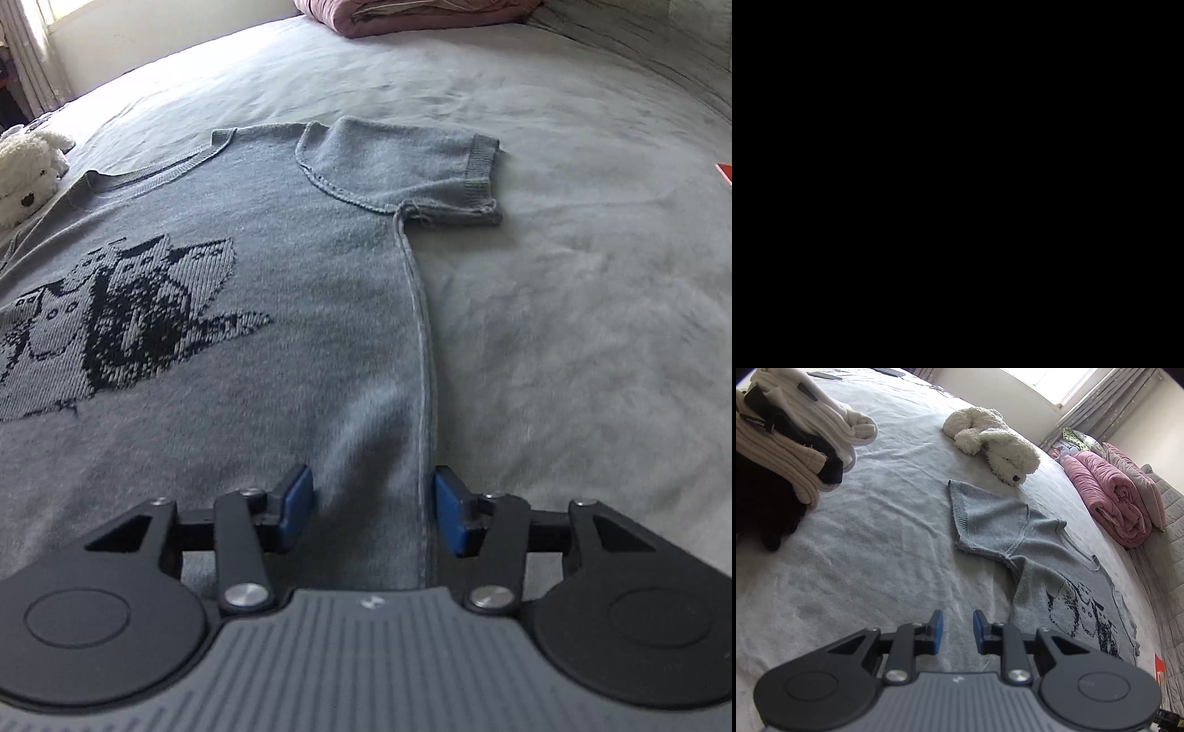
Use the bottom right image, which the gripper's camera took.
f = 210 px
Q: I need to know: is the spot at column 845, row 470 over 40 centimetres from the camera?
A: No
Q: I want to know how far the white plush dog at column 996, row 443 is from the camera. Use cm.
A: About 41.6 centimetres
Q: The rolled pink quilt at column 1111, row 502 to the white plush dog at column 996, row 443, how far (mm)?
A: About 847 millimetres
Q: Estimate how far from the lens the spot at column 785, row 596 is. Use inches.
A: About 4.8 inches
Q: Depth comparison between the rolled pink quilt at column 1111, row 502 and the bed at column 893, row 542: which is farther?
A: The rolled pink quilt
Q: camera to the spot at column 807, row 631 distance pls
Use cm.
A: About 11.9 centimetres
